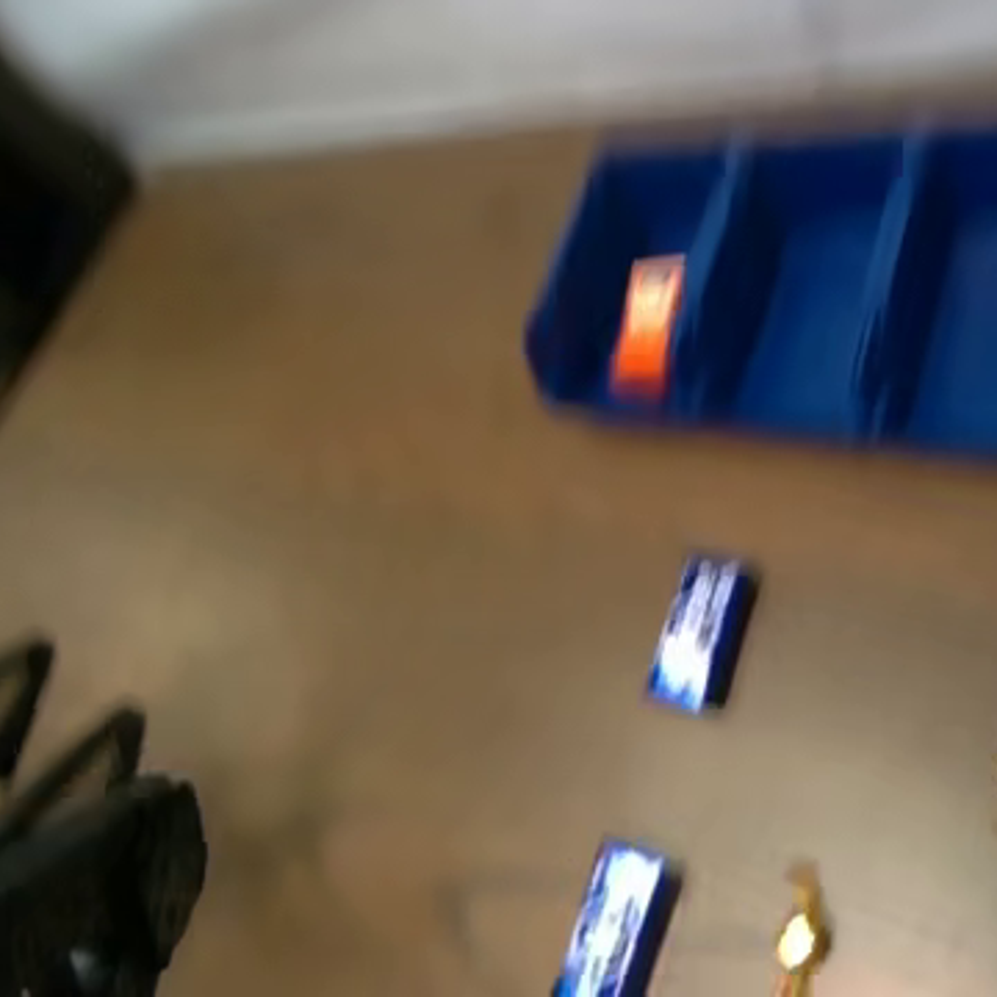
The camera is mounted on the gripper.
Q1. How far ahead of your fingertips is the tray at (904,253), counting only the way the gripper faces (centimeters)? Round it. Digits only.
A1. 38

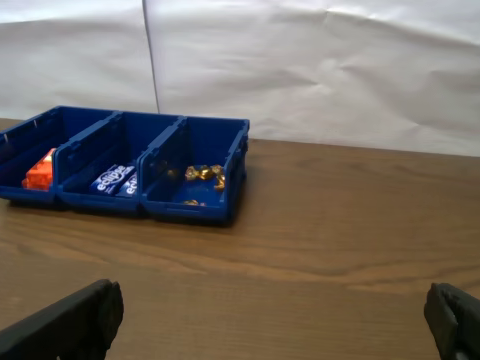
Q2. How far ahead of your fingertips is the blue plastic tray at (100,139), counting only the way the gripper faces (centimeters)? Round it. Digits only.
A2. 33

